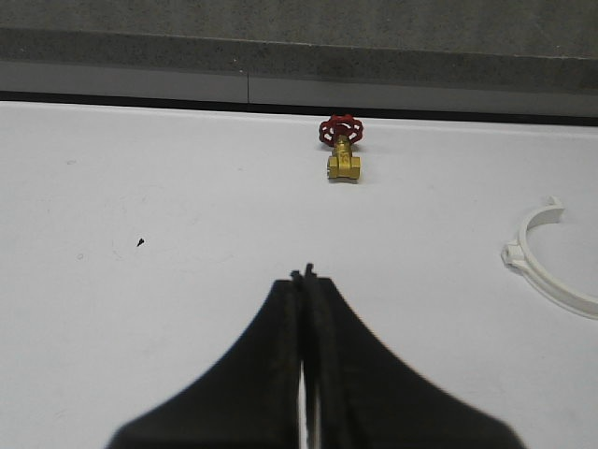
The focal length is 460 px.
How far from the camera would you say point [236, 164] is? Report lengths in cm. A rough figure will do. Tell me briefly. Roughly 52 cm from the viewpoint.
Tell me which of point [485, 419] and point [383, 17] sits nearer to the lens. Tell me briefly. The nearer one is point [485, 419].
What depth would a depth sensor at the camera report for point [552, 270]? Report lengths in cm. A rough figure will do. Tell me briefly. Point [552, 270] sits about 43 cm away.
How far off is point [277, 315] from whoever took this picture? Report lengths in cm. A rough figure will do. Tell me briefly. Looks like 10 cm.
Tell me the distance from the viewpoint to point [232, 398]. Report lengths in cm. A rough figure will do. Tell me briefly. It's about 7 cm away.
Please report the distance between the lens and point [266, 253]. Report lengths in cm. A rough figure will do. Tell me briefly. Looks like 43 cm.
